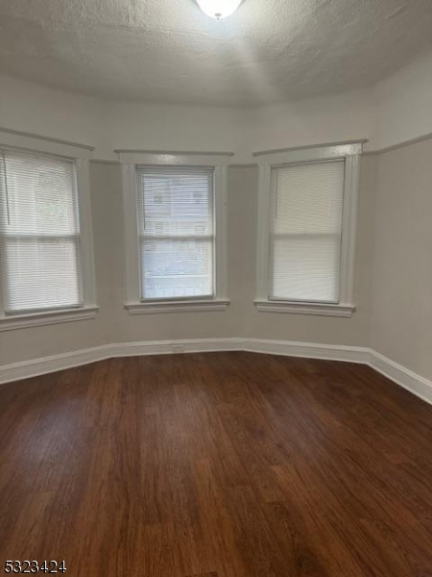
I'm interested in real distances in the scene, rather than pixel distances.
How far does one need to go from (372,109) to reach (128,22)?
237 cm

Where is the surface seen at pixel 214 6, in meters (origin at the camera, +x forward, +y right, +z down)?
(2.03, -0.01, -1.67)

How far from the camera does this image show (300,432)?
243cm

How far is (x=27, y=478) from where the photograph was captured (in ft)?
6.45

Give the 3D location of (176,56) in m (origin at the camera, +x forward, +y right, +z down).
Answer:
(2.72, -0.32, -1.84)

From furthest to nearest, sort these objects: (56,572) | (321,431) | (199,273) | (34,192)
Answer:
(199,273) > (34,192) > (321,431) > (56,572)

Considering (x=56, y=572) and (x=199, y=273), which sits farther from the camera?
(x=199, y=273)

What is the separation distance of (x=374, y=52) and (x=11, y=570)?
390 centimetres

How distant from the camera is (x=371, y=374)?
11.2ft

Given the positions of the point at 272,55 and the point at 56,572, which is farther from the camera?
the point at 272,55

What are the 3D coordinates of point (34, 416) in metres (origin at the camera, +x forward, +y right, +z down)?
(2.65, -1.41, 0.99)

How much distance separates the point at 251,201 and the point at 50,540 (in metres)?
3.39

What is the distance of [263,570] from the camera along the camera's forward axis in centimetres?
142

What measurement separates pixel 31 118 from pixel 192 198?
1708 millimetres

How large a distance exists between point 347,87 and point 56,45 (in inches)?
101

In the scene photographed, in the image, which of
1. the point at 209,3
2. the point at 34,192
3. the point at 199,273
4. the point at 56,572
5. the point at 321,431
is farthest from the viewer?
the point at 199,273

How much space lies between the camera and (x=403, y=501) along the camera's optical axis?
1.79 m

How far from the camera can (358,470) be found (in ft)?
6.63

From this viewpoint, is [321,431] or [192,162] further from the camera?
[192,162]

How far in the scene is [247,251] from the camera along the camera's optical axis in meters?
4.01

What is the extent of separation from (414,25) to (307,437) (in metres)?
2.92

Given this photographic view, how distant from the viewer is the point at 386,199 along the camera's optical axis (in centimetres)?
336

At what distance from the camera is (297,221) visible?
380 cm
